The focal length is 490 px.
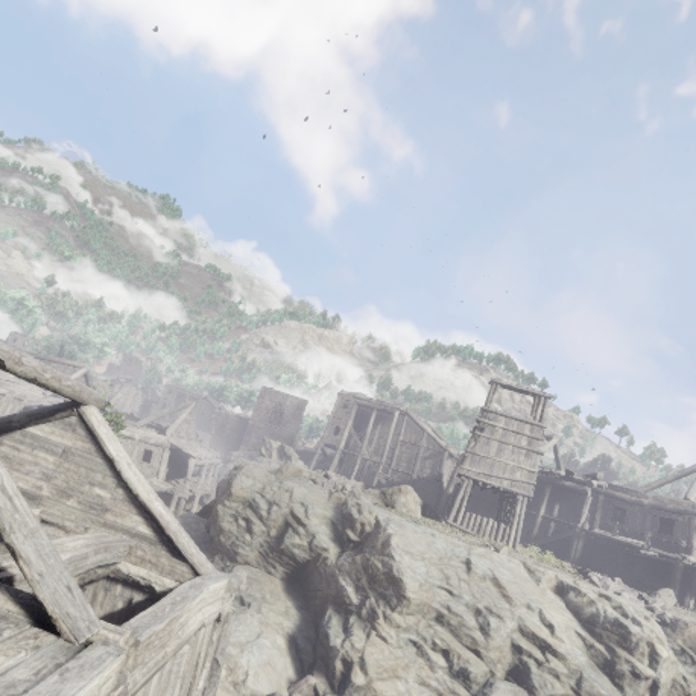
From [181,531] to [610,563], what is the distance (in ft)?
90.7

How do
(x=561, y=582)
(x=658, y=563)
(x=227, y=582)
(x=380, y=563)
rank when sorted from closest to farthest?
1. (x=227, y=582)
2. (x=380, y=563)
3. (x=561, y=582)
4. (x=658, y=563)

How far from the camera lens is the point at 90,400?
10901mm

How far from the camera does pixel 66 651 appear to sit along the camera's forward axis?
508 cm

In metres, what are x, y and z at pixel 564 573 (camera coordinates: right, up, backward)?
(9.35, -9.99, -20.68)

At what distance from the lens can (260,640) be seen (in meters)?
15.0

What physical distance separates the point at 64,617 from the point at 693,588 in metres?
34.3

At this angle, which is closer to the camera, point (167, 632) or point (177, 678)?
point (167, 632)

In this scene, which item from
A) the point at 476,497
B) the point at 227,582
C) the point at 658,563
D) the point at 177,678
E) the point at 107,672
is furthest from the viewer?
the point at 476,497

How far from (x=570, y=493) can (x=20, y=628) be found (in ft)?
106

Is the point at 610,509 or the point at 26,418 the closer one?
the point at 26,418

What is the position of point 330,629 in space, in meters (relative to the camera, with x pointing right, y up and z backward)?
(-0.61, -9.52, -15.27)

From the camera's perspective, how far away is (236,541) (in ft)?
62.6

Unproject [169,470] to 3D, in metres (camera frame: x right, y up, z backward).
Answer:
(-13.57, -9.53, -35.25)

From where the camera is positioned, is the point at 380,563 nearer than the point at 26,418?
No

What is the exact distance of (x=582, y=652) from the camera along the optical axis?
54.3 feet

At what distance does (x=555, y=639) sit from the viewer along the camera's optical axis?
15.9m

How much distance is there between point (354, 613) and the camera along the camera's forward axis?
1591cm

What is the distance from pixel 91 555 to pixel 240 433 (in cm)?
5360

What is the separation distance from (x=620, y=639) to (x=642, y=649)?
66 cm

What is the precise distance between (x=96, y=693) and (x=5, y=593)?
2047 mm

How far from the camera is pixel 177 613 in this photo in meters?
6.93

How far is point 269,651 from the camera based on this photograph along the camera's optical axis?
14868 mm
